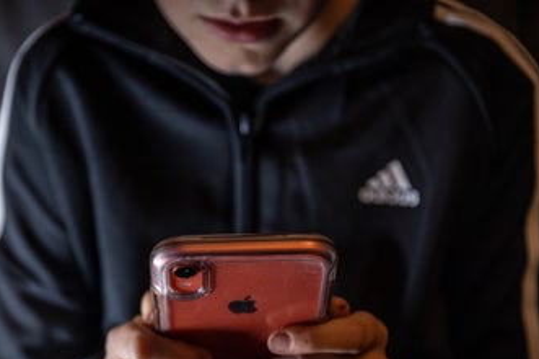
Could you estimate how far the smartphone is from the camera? 51.8 centimeters
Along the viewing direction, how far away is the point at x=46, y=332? 63.1 centimeters
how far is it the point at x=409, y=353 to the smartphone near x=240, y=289 16.8 centimeters
